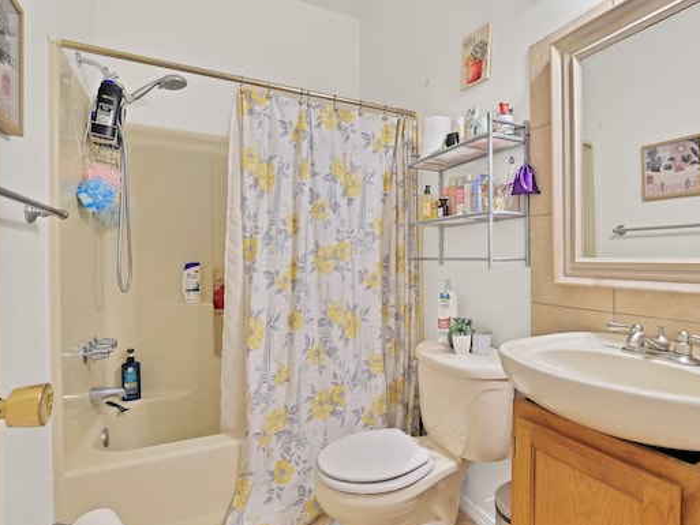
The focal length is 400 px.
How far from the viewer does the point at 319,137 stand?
74.1 inches

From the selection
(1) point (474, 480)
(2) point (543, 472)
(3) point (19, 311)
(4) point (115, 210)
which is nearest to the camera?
(2) point (543, 472)

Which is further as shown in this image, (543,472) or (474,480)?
(474,480)

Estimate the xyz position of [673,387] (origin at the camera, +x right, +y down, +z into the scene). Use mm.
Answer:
(731, 284, 848)

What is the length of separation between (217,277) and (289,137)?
0.97m

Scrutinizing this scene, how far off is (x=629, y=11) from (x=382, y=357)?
1583mm

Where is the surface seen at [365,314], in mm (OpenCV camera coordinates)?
(79, 248, 1924)

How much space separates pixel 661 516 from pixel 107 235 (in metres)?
2.39

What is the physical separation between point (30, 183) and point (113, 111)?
811mm

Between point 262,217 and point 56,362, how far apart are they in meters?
0.85

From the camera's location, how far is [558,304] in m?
1.29

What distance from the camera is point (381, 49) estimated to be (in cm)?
246

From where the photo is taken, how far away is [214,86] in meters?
2.39

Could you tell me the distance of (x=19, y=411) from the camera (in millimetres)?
461

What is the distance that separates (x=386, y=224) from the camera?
2.01 metres

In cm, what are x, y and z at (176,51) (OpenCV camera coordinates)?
(-93, -115, 231)

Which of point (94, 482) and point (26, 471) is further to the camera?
point (94, 482)

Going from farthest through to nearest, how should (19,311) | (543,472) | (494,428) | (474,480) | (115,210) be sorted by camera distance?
(115,210) → (474,480) → (494,428) → (19,311) → (543,472)

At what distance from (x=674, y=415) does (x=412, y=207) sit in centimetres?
154

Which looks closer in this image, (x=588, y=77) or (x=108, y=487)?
(x=588, y=77)

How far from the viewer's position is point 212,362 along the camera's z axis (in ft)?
7.66

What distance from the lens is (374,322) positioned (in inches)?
76.0

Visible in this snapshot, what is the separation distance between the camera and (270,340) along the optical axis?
5.77ft
